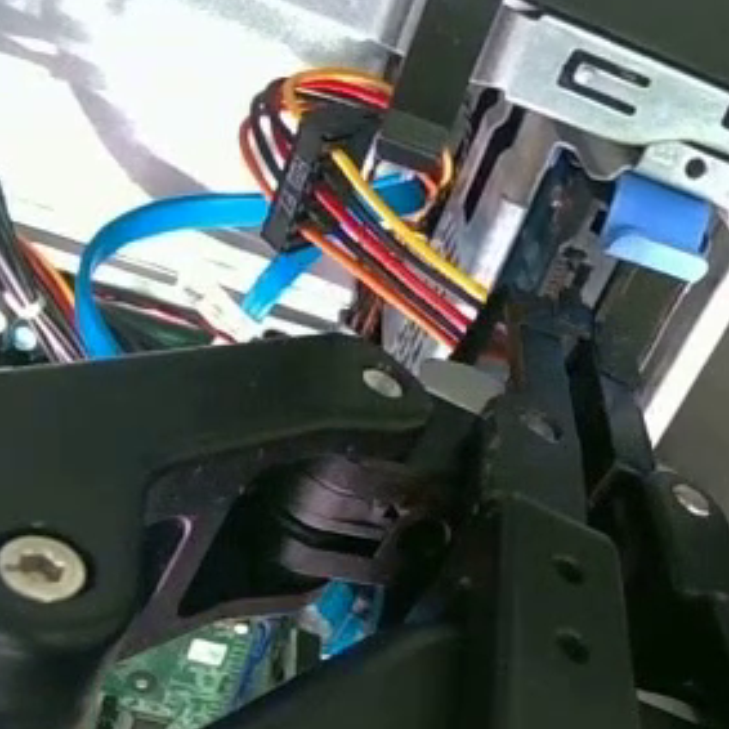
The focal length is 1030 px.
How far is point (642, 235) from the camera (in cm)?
16.0
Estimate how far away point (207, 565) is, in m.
0.106
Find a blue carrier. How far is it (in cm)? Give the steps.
Location: (655, 222)
Edges: (609, 210), (706, 243)
Span in the image = sqrt((706 - 609)^2 + (243 - 210)^2) = 102 px
True span: about 1.6 cm
Depth = focal length * true span / span in the image = 1030 * 1.6 / 102 = 16.2 cm
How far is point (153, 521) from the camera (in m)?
0.088
